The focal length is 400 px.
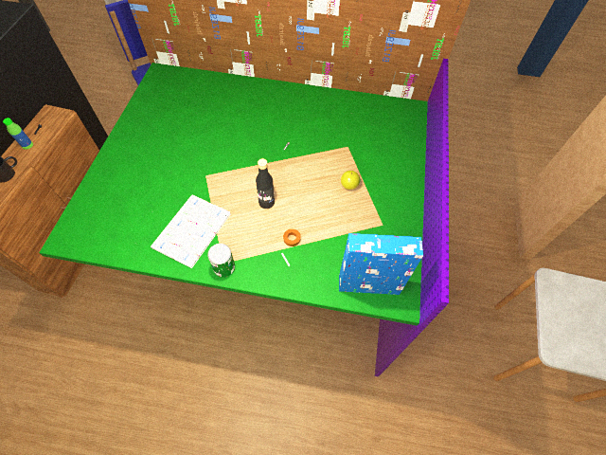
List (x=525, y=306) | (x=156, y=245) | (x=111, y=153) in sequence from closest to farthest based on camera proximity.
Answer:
(x=156, y=245) → (x=111, y=153) → (x=525, y=306)

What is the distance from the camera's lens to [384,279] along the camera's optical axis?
47.89 inches

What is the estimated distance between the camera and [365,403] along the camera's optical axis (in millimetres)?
1911

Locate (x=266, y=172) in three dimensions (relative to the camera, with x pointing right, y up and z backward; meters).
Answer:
(-0.122, 0.185, -1.327)

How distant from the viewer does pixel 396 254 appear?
3.524 ft

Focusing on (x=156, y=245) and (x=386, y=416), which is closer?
(x=156, y=245)

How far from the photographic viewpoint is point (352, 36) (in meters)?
1.600

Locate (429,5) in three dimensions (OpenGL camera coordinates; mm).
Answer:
(459, 806, -1443)

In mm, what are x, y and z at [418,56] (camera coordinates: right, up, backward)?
(473, 697, -1620)

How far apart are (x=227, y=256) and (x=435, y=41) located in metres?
1.152

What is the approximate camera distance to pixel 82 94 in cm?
237.0

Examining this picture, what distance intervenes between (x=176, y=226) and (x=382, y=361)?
1107mm

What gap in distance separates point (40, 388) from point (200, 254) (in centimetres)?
126.5

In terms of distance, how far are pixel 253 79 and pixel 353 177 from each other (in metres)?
0.755

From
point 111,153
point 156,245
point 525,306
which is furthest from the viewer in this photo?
point 525,306

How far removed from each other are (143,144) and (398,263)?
114.7 cm

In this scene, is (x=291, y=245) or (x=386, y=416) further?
(x=386, y=416)

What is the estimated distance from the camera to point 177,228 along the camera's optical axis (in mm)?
1419

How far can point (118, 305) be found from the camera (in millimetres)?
2137

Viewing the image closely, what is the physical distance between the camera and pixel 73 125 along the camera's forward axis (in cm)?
192.8

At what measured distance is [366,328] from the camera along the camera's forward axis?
2.098 meters

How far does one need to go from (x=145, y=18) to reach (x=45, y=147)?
2.403ft

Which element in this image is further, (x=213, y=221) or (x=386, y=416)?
(x=386, y=416)
